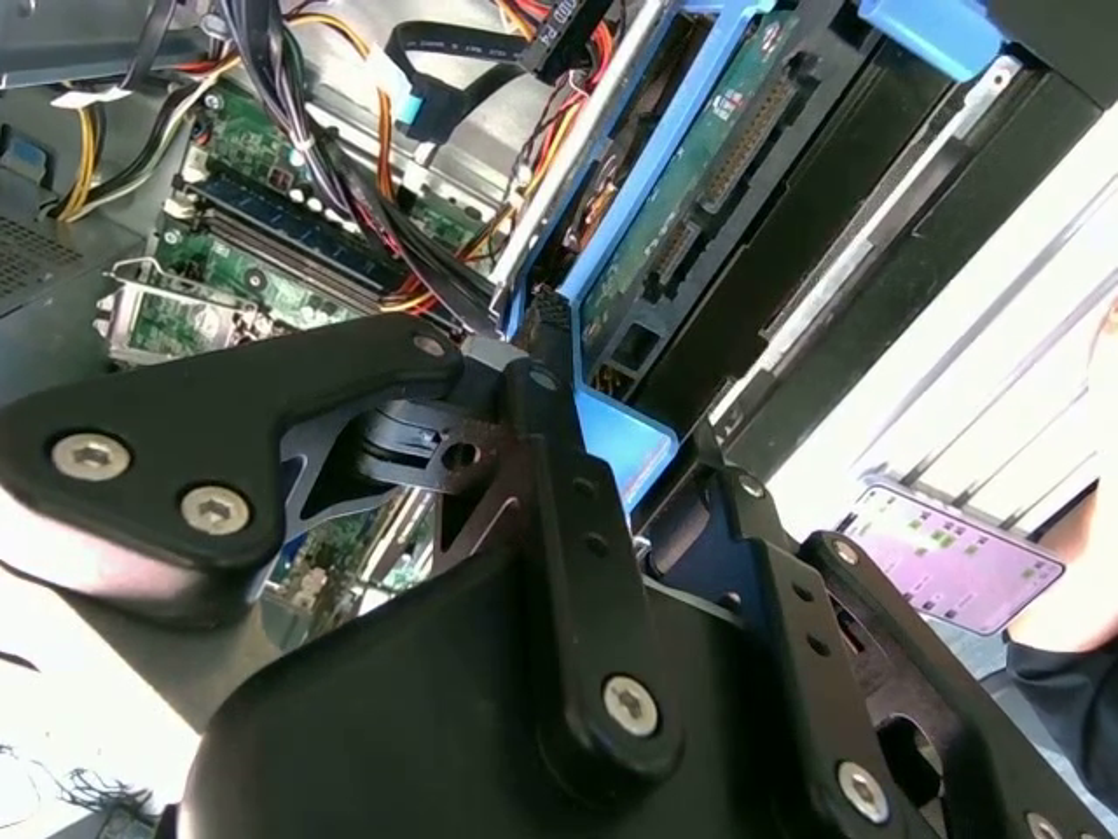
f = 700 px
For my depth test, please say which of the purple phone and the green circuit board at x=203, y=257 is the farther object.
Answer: The purple phone
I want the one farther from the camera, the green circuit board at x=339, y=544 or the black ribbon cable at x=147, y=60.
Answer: The green circuit board
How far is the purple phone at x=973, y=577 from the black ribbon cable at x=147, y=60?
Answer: ~52.2 cm
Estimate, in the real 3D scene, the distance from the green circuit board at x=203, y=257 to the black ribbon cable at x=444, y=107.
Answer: ~24.0 cm
